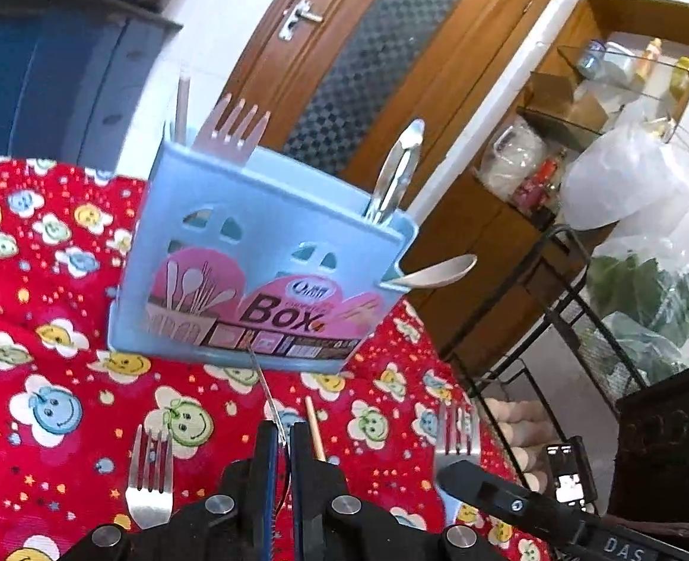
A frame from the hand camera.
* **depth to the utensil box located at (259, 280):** 7.7 inches
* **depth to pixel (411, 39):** 45.8 inches
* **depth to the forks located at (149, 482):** 5.6 inches
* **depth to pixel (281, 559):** 5.8 inches
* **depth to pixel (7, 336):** 6.0 inches
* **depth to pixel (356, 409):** 10.5 inches
